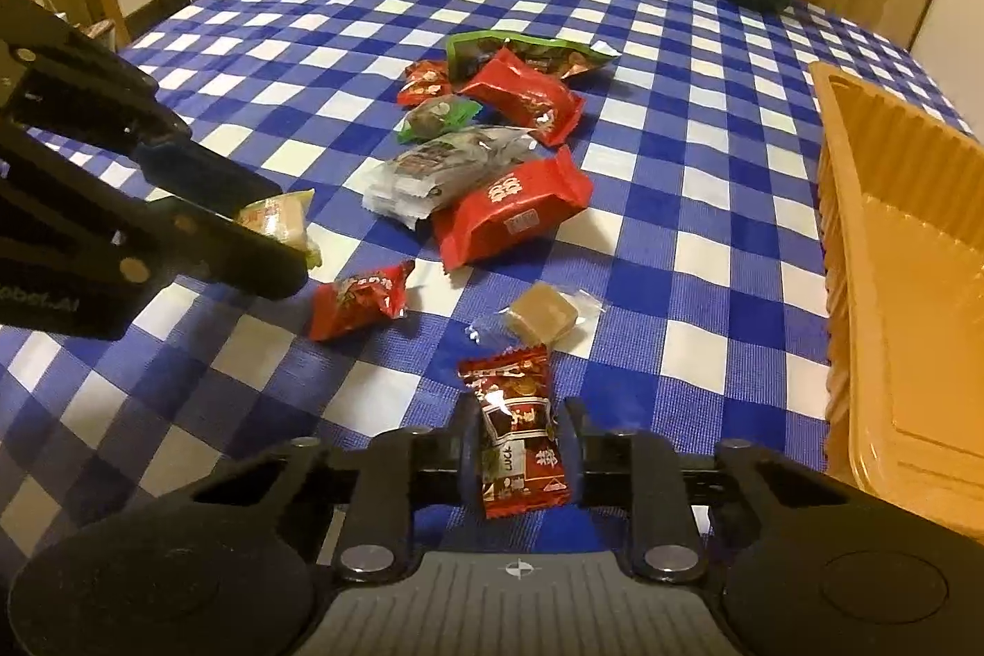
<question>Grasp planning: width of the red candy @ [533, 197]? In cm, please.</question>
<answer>2.8 cm</answer>
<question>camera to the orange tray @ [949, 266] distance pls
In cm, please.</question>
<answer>24.3 cm</answer>
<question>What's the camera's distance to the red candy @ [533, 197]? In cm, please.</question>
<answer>20.1 cm</answer>
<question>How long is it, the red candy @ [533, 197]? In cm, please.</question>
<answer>6.7 cm</answer>
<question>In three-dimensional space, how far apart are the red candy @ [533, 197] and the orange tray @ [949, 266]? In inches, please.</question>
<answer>10.7 in</answer>
